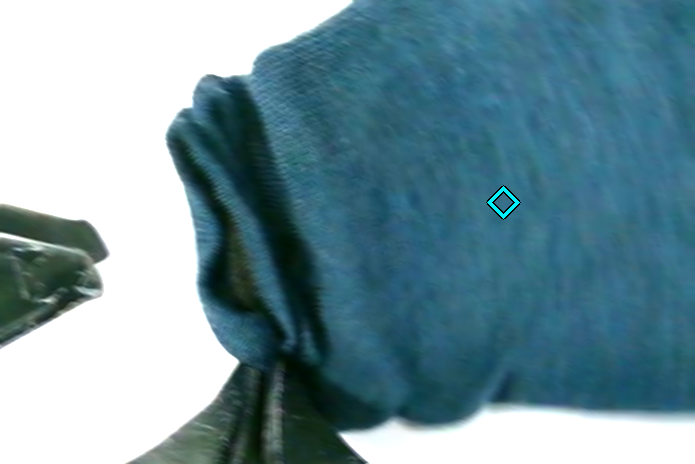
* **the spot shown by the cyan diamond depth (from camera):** 3.7 inches
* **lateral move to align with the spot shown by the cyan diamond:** 1.6 inches to the right
